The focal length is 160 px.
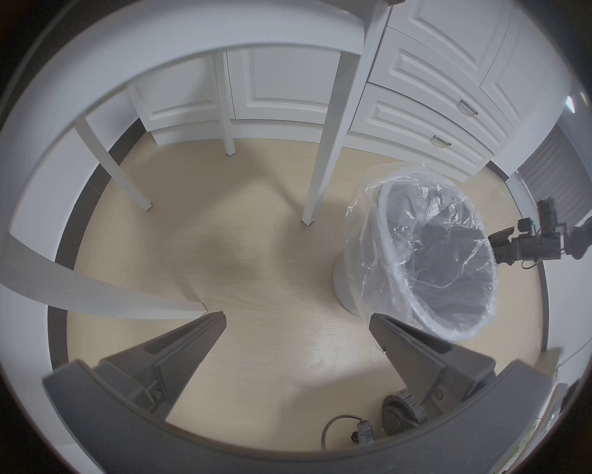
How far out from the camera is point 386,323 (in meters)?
0.072

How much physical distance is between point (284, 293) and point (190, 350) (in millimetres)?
287

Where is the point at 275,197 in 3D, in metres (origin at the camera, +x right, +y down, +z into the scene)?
(-0.055, -0.111, 0.436)

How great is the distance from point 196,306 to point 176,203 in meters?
0.311

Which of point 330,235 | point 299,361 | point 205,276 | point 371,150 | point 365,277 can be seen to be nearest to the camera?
point 365,277

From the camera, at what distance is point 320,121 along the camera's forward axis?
471 millimetres

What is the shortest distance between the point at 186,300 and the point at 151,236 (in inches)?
8.54

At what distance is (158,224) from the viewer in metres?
0.367

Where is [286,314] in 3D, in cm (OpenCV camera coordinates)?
(-1.9, 16.2, 31.5)

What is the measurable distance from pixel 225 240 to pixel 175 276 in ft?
0.496

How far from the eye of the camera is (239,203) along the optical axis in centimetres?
41.7

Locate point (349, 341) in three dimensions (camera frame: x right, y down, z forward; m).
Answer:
(0.117, 0.226, 0.299)

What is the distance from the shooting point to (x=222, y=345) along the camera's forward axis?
273 mm

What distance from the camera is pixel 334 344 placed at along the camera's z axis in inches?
11.61

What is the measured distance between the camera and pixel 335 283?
346 mm

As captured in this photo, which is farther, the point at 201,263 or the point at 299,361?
the point at 201,263

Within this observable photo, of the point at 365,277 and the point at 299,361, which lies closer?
the point at 365,277

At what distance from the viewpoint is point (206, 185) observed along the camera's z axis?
0.435 metres

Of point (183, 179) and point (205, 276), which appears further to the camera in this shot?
point (183, 179)

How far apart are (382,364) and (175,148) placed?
97.5 centimetres

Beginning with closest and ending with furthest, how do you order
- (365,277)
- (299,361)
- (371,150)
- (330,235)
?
(365,277) → (299,361) → (330,235) → (371,150)

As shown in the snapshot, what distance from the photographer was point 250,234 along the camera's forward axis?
15.09 inches

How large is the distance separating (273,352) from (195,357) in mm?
282
